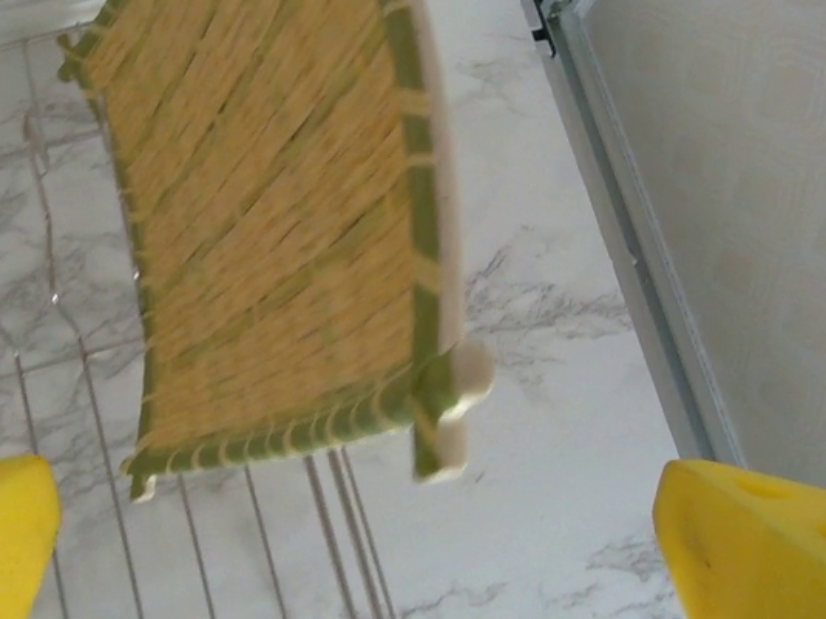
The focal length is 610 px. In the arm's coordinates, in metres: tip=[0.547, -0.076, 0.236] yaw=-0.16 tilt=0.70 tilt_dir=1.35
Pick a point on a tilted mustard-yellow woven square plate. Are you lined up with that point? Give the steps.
Tilted mustard-yellow woven square plate: pixel (269, 204)
Going straight down, the gripper lands at: (339, 442)
Offset right in the image: about -0.023 m
Offset up in the image: about 0.073 m
Image right, in the arm's axes = (cos(yaw), sin(yaw)) = (cos(-0.16), sin(-0.16)) = (0.987, -0.159)
Image up, in the arm's axes = (-sin(yaw), cos(yaw)) = (0.159, 0.987)
Move = offset right * image right + offset up * image up = -0.023 * (0.987, -0.159) + 0.073 * (0.159, 0.987) = (-0.011, 0.076) m
Target = tip + move = (0.547, -0.076) + (-0.011, 0.076) = (0.536, 0.000) m
Distance to move = sqrt((-0.011)^2 + 0.076^2) = 0.077 m
Lined up (within 0.02 m)? 0.077 >= 0.02, so no
